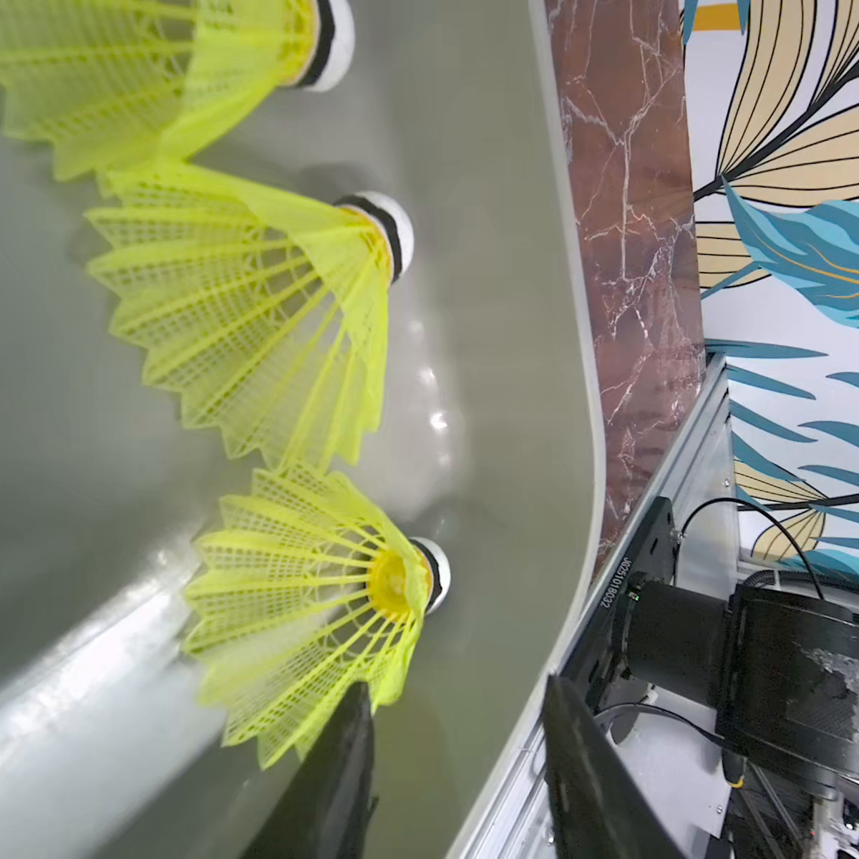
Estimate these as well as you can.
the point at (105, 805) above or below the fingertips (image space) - Below.
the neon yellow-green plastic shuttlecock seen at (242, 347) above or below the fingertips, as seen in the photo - Above.
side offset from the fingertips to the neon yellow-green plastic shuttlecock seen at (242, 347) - Left: 57 mm.
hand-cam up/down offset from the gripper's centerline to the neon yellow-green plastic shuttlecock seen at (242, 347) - Up: 49 mm.
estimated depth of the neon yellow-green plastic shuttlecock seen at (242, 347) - 126 mm.
